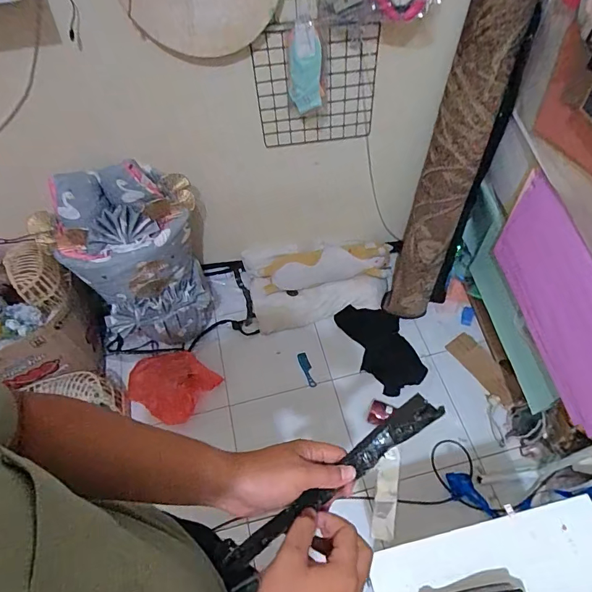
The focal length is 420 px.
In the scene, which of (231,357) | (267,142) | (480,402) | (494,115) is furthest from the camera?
(231,357)

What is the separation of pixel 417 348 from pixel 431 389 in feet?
0.549

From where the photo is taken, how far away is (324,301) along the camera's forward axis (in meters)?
1.681

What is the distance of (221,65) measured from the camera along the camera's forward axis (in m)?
1.101

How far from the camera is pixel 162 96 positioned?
1174 mm

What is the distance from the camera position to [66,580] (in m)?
0.255

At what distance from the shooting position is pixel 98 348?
61.75 inches

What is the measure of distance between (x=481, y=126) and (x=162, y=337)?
4.286 feet

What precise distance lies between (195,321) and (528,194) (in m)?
1.189

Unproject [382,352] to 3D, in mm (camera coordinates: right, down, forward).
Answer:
(328, 215, 1594)

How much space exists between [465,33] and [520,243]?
582mm

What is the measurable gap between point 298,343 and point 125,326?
25.18 inches

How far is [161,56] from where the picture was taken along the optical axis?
105.9 centimetres

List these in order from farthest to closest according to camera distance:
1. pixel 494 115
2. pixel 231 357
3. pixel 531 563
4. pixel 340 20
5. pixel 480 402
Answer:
pixel 231 357 → pixel 480 402 → pixel 494 115 → pixel 340 20 → pixel 531 563

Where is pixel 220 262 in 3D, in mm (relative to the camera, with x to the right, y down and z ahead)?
(-317, -138, 1755)

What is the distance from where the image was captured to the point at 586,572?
0.658 metres

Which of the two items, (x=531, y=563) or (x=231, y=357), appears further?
(x=231, y=357)

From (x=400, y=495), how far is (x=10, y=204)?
5.227 feet

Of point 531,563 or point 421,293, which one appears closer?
point 531,563

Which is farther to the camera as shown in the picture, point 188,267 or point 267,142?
point 188,267

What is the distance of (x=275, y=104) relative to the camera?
123.0 centimetres

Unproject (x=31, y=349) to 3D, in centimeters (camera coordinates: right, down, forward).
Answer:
(-82.9, 16.8, 131.7)

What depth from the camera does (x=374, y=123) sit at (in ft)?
4.362
